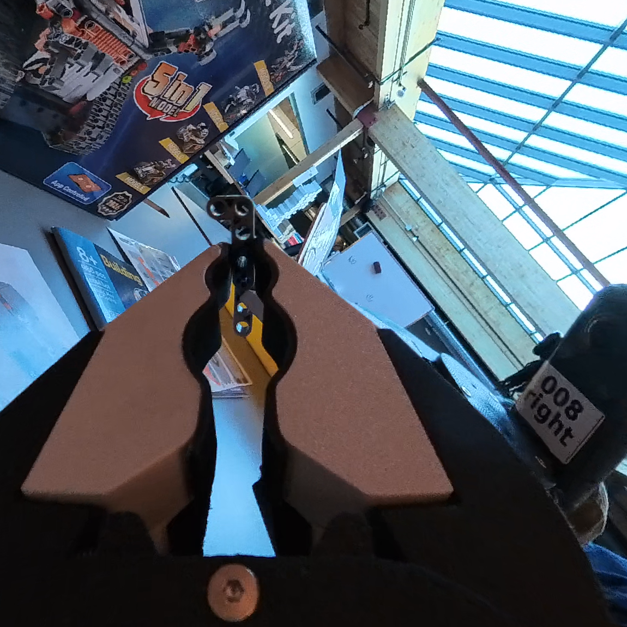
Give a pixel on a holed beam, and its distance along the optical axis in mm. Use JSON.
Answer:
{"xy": [240, 275], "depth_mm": 135}

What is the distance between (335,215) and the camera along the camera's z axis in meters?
1.550

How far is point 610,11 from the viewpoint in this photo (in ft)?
14.531

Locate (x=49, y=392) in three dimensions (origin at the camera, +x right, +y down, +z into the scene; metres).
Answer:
(-0.049, 0.015, 0.075)

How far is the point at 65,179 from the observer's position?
0.280 meters

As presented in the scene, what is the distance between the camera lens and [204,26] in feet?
0.814

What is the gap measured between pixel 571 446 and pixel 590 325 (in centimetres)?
5.4

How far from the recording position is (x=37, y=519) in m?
0.058

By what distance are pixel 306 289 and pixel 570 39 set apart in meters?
6.252

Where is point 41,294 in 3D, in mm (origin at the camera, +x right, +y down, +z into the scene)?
(-139, -10, 205)

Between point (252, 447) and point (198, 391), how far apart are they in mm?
285

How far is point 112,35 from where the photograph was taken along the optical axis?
213mm

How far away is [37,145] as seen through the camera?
24.1 centimetres

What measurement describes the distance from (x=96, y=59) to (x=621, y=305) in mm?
282

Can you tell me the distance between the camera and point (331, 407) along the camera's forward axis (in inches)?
3.15
